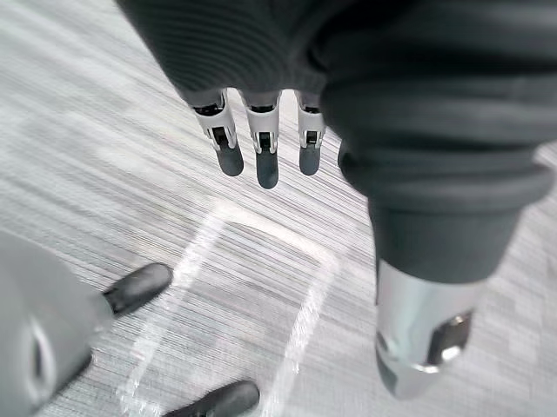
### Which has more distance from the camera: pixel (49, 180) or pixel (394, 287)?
pixel (49, 180)

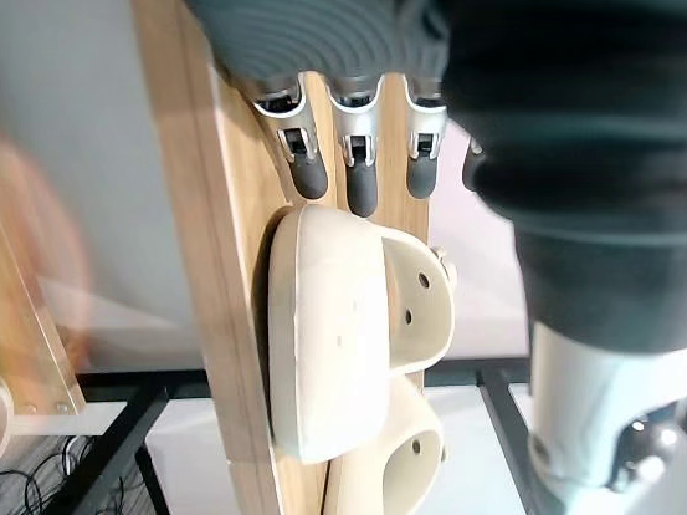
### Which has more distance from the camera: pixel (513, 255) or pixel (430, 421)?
pixel (513, 255)

